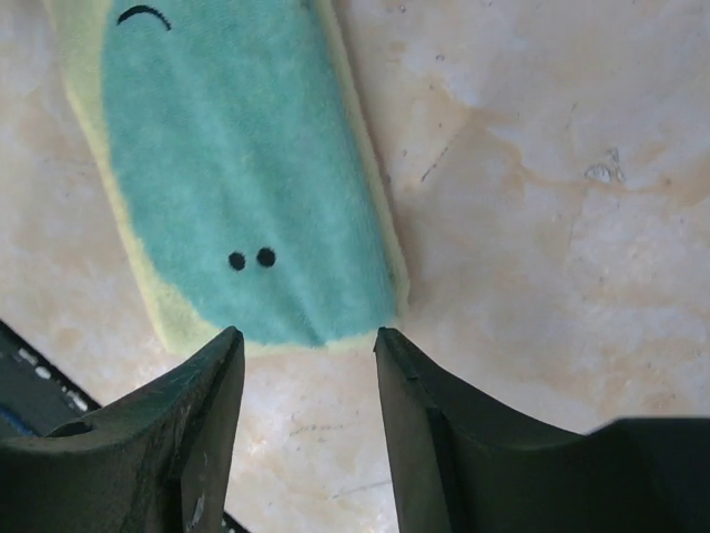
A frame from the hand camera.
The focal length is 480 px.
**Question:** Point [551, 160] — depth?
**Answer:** 0.170 metres

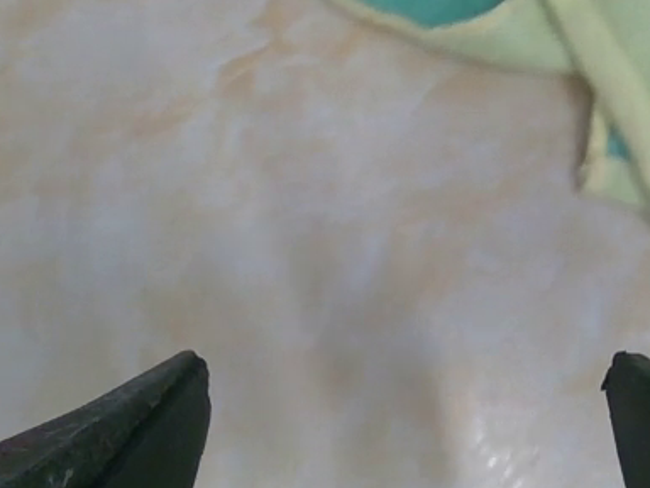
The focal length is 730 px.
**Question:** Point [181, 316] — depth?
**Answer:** 0.254 metres

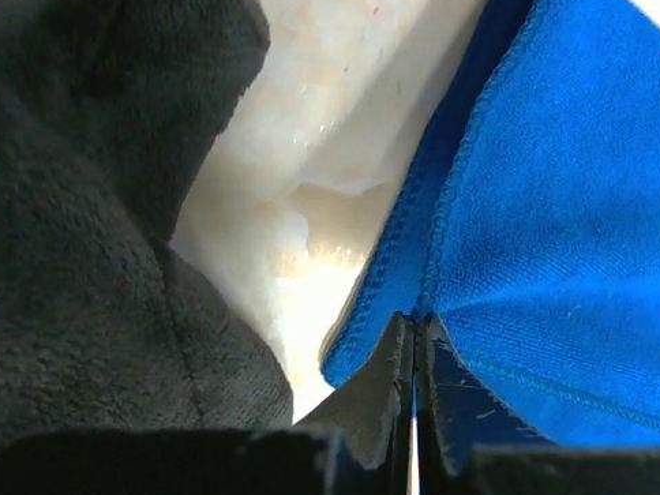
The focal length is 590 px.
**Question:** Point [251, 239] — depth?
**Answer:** 0.175 metres

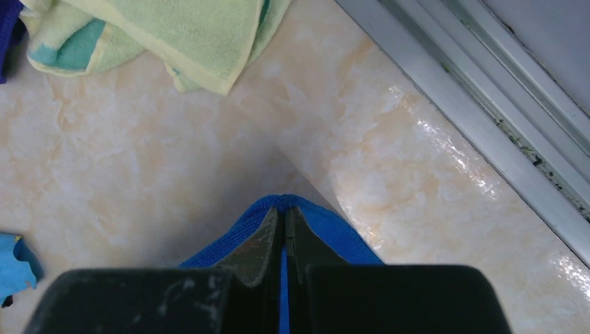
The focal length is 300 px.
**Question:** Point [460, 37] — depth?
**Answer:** 0.213 metres

